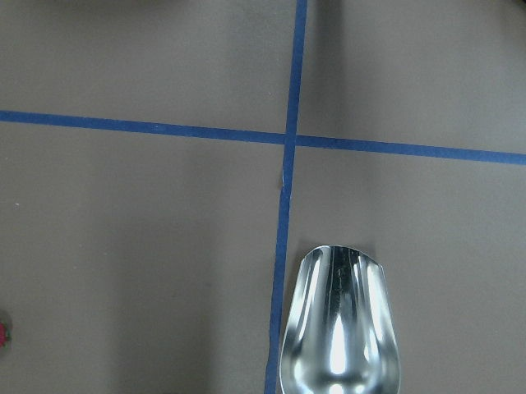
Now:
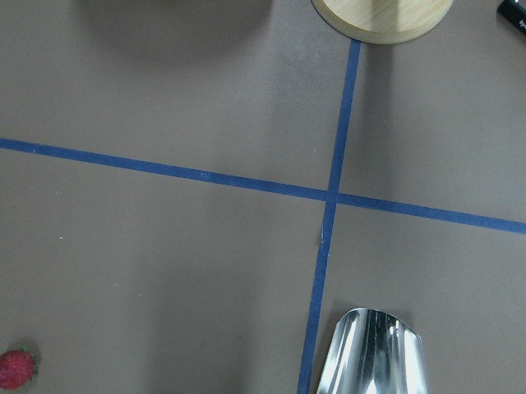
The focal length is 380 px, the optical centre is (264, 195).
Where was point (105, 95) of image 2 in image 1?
[45, 51]
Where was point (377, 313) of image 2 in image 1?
[341, 249]
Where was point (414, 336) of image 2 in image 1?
[376, 266]
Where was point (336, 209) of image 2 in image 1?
[295, 152]
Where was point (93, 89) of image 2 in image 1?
[31, 45]
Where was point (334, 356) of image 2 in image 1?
[300, 293]
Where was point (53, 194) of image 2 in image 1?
[3, 160]
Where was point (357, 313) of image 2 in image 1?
[320, 250]
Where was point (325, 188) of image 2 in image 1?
[283, 131]
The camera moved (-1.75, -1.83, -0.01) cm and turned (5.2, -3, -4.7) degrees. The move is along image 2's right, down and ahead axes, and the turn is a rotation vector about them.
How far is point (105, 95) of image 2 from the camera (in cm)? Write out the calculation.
Same point in image 1: (45, 51)
Lens distortion: small
Corrected for the turn = (45, 51) rotated by (-5.2, 3, 4.7) degrees = (87, 77)
Shift in x = 87 - 105 = -18 px
Pixels from centre = 87 - 264 = -177 px
Depth = (focal length · move right - pixels from centre · move ahead) / shift = (380 · (-1.75) - (-177) · (-0.01)) / (-18) = (-665 - 1.77) / (-18) = -666.77 / (-18) = 37.0 cm
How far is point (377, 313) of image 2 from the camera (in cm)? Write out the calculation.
Same point in image 1: (341, 249)
Lens distortion: small
Corrected for the turn = (341, 249) rotated by (-5.2, 3, 4.7) degrees = (357, 293)
Shift in x = 357 - 377 = -20 px
Pixels from centre = 357 - 264 = 93 px
Depth = (focal length · move right - pixels from centre · move ahead) / shift = (380 · (-1.75) - 93 · (-0.01)) / (-20) = (-665 - (-0.93)) / (-20) = -664.07 / (-20) = 33.2 cm
